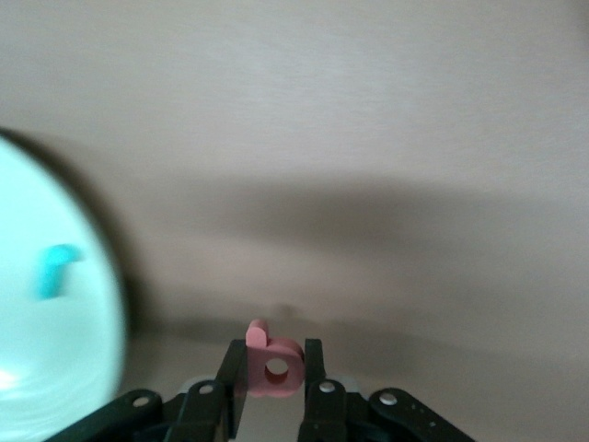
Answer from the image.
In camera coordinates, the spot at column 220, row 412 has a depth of 10 centimeters.
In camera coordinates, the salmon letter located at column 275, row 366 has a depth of 16 centimeters.
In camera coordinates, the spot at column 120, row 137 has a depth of 18 centimeters.
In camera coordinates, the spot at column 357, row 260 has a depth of 18 centimeters.
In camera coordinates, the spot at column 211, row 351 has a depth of 20 centimeters.
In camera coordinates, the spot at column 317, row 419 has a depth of 10 centimeters.
